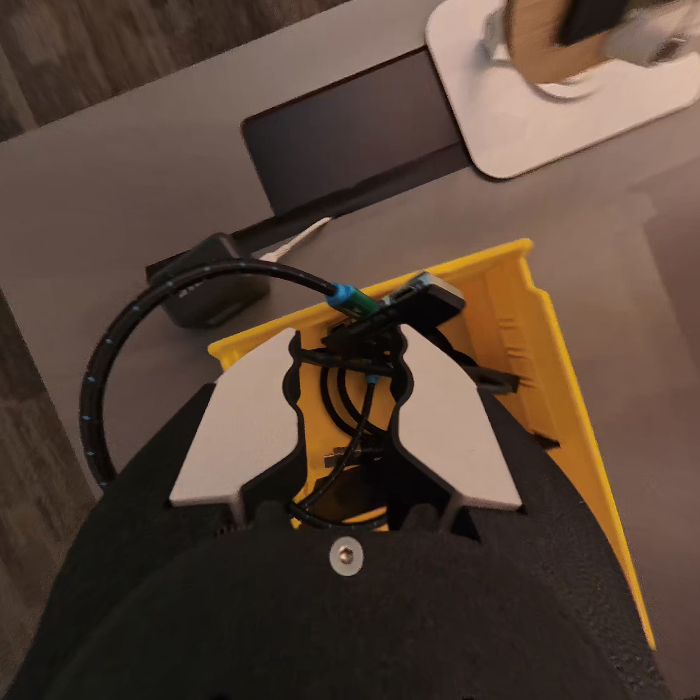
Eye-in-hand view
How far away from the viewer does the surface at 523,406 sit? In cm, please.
23.7

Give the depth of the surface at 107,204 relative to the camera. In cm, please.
27.8

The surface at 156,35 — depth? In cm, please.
96.0

